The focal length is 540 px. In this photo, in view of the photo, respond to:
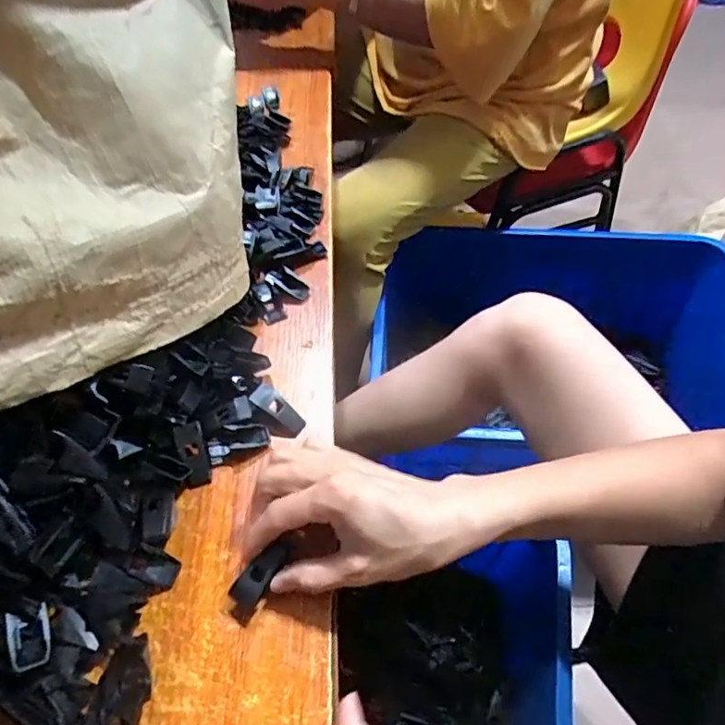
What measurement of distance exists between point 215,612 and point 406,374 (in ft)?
0.942

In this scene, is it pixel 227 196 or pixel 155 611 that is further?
pixel 227 196

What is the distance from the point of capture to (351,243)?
2.353 feet

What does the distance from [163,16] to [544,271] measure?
799 millimetres

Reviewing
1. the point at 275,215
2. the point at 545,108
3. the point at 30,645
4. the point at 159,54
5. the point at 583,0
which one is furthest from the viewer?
the point at 545,108

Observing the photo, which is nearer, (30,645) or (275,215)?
(30,645)

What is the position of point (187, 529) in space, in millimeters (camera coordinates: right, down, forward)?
(-111, 106, 339)

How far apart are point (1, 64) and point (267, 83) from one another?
17.56 inches

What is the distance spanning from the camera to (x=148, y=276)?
0.325m

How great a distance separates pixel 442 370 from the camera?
1.657 ft

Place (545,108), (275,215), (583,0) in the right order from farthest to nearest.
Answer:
(545,108), (583,0), (275,215)

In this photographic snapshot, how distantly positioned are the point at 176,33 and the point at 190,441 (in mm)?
266

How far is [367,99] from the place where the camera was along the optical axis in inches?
36.77

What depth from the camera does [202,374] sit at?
37.6cm

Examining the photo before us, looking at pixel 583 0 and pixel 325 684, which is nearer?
pixel 325 684

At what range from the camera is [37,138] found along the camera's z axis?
29.3cm

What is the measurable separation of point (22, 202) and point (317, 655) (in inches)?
11.40

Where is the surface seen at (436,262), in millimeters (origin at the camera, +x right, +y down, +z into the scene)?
(138, -189, 1007)

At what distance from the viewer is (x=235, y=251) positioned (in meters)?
0.388

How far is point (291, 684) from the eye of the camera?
0.287 m

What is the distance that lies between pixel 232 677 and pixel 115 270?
0.235 meters

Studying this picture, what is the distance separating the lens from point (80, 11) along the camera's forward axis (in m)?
0.296

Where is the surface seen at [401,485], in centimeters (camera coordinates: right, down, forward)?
(2.2, 6.9, 30.5)
